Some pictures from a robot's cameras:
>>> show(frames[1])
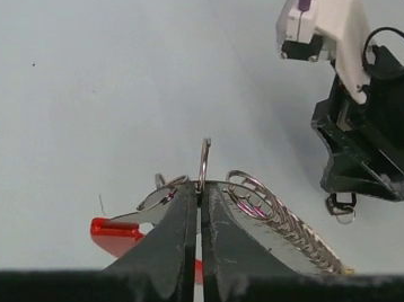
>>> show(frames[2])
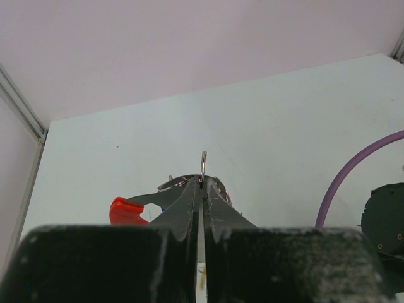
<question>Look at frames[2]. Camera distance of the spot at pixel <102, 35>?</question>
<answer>Around 58.7cm.</answer>
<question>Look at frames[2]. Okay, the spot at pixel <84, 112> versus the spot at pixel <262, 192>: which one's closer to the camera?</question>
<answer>Looks like the spot at pixel <262, 192>.</answer>
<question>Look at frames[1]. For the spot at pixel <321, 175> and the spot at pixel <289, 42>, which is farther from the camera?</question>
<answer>I'd go with the spot at pixel <321, 175>.</answer>
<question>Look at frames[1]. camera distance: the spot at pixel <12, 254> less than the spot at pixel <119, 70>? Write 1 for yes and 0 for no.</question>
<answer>1</answer>
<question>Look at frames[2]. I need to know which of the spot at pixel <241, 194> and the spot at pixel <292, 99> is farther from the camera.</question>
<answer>The spot at pixel <292, 99>, by depth.</answer>
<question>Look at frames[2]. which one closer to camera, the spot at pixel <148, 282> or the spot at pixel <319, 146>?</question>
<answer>The spot at pixel <148, 282>, by the look of it.</answer>
